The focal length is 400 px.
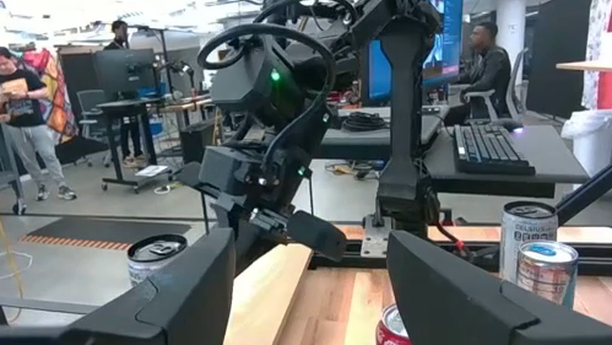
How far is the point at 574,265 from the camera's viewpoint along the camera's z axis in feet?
1.360

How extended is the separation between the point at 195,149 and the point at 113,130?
888mm

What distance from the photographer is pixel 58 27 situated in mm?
4904

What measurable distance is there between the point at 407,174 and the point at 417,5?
9.66 inches

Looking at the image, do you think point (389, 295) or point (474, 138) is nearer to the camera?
point (389, 295)

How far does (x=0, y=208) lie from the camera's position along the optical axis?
12.570ft

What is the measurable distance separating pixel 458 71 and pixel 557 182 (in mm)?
700

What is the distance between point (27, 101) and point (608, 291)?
4885 mm

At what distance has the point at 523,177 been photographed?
35.72 inches

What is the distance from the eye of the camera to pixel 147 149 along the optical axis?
4490 mm

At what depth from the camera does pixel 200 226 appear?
124.54 inches

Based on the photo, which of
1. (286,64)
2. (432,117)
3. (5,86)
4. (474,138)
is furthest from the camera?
(5,86)

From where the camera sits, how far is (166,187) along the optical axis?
4.217 m

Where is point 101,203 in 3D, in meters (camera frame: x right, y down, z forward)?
(-2.076, 0.310, 3.860)

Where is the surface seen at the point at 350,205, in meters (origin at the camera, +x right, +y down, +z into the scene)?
(0.366, 0.281, 3.416)

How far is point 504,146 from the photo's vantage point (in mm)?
1055

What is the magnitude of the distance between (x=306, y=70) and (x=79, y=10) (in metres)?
5.828

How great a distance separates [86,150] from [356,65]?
226.30 inches

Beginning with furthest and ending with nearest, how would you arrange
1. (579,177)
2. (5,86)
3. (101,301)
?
(5,86), (101,301), (579,177)

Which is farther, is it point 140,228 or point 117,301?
point 140,228

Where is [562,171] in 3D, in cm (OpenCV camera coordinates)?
(55.1, -0.3, 89.5)

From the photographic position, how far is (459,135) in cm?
119.4
